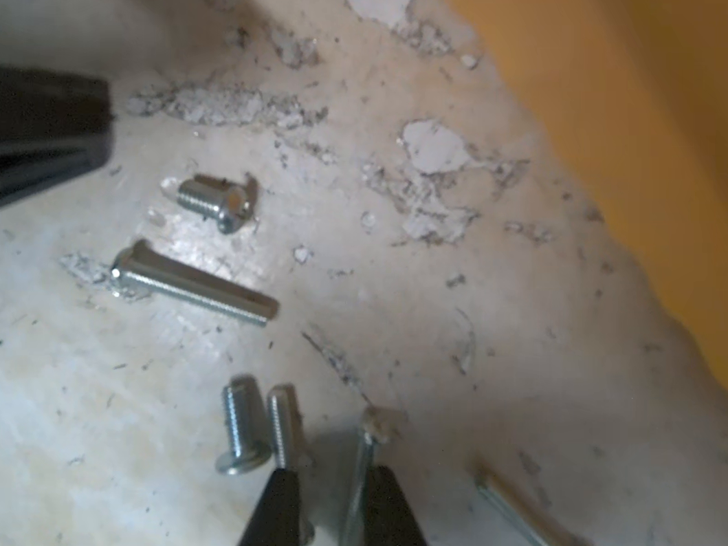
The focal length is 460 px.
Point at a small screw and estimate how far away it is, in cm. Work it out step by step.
Pixel: (217, 198)
Edge pixels: (188, 179), (247, 219)
Size in the image = √((247 − 188)² + (219 − 179)²) = 71 px
Physical size ≈ 1.4 cm
Depth = focal length × physical size ÷ size in the image = 460 × 1.4 ÷ 71 = 9.1 cm
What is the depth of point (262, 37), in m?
0.088
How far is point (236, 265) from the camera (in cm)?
9.6
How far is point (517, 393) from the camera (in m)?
0.097
